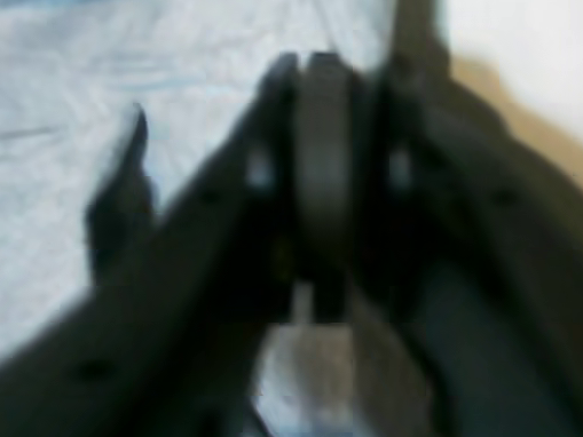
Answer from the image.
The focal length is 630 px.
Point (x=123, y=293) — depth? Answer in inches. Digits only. 2.7
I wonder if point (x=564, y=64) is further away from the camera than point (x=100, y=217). No
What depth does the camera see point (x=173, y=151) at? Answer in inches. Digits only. 5.7
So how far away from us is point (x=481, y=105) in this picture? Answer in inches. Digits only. 4.1
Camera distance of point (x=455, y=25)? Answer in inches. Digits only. 4.0
